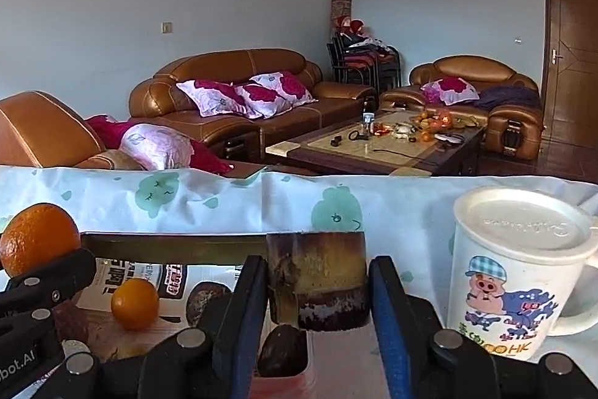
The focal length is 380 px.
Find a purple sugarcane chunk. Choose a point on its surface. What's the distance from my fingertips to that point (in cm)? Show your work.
Where the fingertips would meet: pixel (318, 273), depth ~ 12.9 cm
Purple sugarcane chunk: pixel (317, 278), depth ~ 10.6 cm
Forward = object depth - fingertip depth = 10.6 - 12.9 = -2.3 cm
Right of the fingertips ~ 0.0 cm
Down from the fingertips ~ -0.5 cm
Total distance = sqrt(forward**2 + right**2 + down**2) = sqrt((-2.3)**2 + 0.0**2 + (-0.5)**2) = 2.4 cm
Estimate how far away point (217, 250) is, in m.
0.297
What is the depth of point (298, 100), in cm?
310.3
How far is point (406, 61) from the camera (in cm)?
425.6
